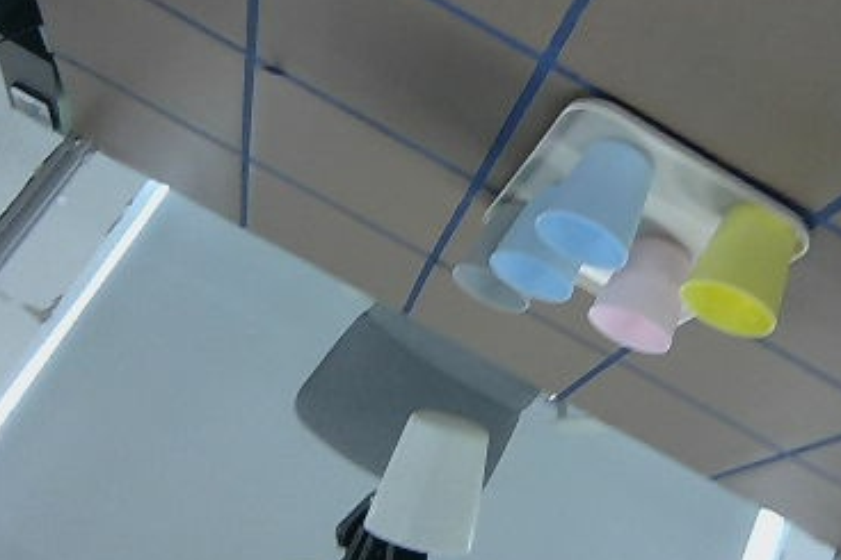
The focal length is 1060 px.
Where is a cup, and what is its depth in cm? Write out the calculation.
Location: (641, 307)
Edges: (620, 343), (680, 246)
Span in the image = √((680 - 620)² + (343 - 246)²) = 114 px
Real span ≈ 10.4 cm
Distance from the camera = focal length · real span / span in the image = 1060 · 10.4 / 114 = 96.7 cm
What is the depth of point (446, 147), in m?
0.973
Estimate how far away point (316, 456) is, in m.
2.449
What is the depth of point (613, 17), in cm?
71.4
